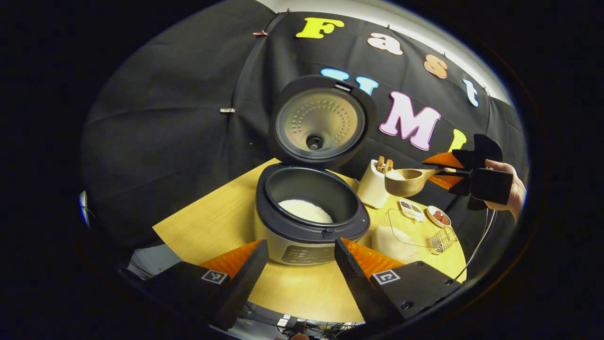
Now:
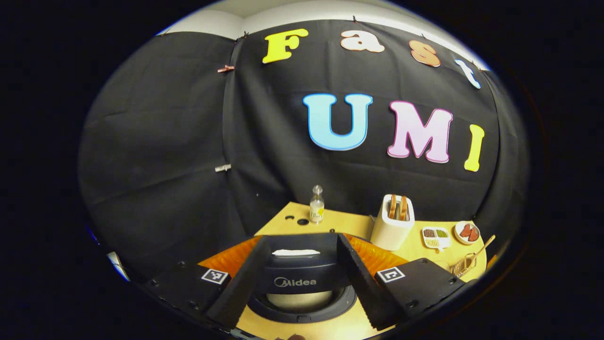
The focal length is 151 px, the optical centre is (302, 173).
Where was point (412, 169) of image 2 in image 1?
[396, 147]
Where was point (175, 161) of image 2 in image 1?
[189, 93]
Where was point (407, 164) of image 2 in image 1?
[393, 142]
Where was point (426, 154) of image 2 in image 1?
[410, 138]
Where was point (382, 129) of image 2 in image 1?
[380, 109]
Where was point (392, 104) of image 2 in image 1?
[393, 92]
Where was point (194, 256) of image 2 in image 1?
[170, 197]
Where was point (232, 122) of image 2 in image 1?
[249, 75]
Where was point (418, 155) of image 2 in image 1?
[404, 137]
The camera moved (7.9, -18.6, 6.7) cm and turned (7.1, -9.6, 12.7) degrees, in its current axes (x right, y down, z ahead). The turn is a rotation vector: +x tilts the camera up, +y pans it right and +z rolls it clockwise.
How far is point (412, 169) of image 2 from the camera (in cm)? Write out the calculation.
In image 1: (396, 147)
Lens distortion: too large to triangulate
Depth ~ 57.7 cm
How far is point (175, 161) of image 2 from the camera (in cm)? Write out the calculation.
In image 1: (189, 93)
Lens distortion: too large to triangulate
Depth ~ 52.9 cm
